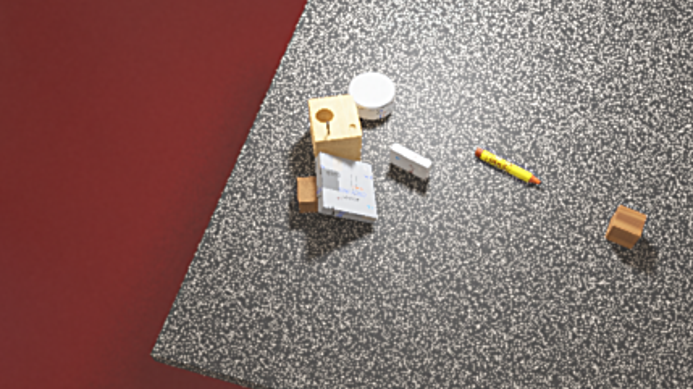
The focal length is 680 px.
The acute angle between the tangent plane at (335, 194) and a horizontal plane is 28 degrees.
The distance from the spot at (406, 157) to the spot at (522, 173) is 19.1 cm.
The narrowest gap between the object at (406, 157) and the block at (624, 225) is 28.7 cm.
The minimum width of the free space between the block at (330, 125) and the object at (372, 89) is 1.4 cm.
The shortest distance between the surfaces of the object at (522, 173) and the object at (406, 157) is 8.5 cm.
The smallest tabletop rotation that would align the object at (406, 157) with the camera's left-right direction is 33 degrees.
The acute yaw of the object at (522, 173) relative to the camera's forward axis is 57 degrees.
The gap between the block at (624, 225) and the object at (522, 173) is 11.6 cm.
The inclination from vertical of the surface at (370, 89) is 90 degrees.
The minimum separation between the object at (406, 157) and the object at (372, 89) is 8.1 cm.
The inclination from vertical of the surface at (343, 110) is 89 degrees.
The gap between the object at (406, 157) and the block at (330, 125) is 4.8 cm.
